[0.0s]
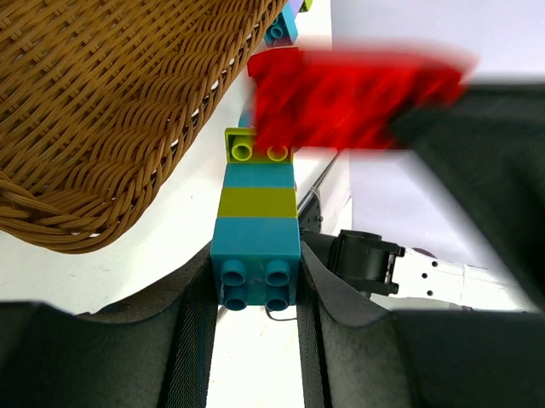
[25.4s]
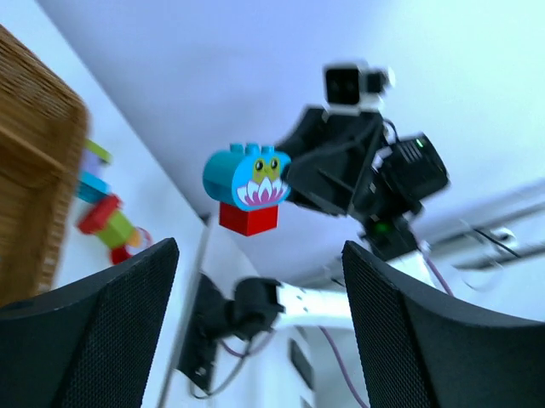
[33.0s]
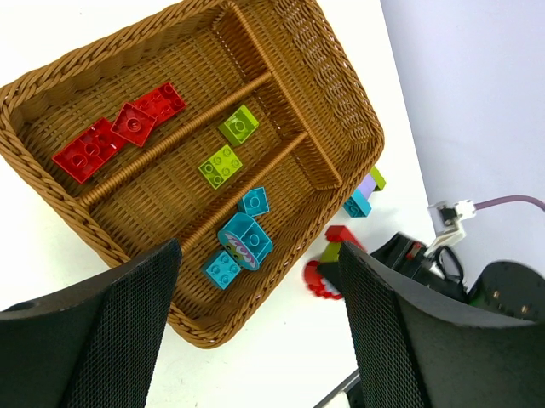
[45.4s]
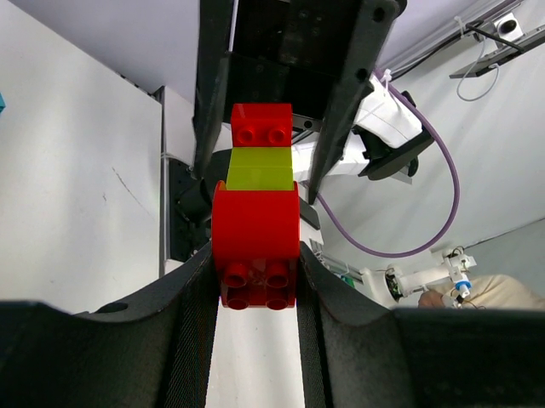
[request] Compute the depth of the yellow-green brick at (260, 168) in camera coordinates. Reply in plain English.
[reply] Depth: 148 mm.
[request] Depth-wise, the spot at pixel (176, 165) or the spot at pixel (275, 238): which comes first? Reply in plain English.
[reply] I'd say the spot at pixel (275, 238).
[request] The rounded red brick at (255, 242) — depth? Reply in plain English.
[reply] Somewhere near 119 mm.
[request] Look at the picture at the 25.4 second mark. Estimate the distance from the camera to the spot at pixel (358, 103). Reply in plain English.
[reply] Roughly 335 mm.
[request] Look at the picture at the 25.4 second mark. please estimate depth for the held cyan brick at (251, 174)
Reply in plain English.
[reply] I'd estimate 226 mm.
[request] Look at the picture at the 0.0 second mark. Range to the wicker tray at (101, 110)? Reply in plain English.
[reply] Depth: 196 mm.
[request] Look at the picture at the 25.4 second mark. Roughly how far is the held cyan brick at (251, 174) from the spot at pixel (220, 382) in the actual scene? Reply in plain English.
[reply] I get 490 mm.
